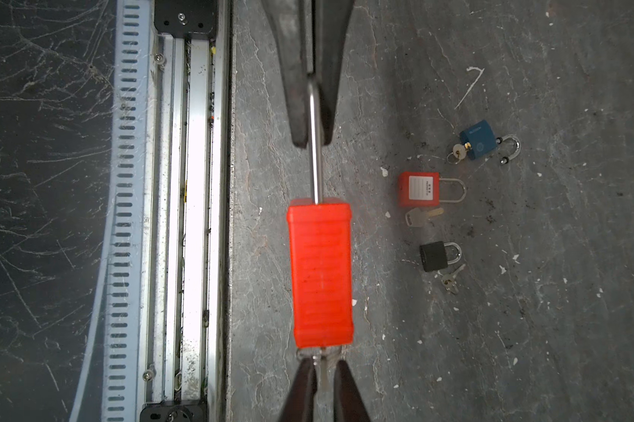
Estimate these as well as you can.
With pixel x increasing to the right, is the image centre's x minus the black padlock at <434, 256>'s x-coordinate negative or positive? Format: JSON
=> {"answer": "negative"}
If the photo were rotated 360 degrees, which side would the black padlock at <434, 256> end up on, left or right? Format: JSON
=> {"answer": "right"}
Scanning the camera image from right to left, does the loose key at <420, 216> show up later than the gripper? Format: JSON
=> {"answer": "no"}
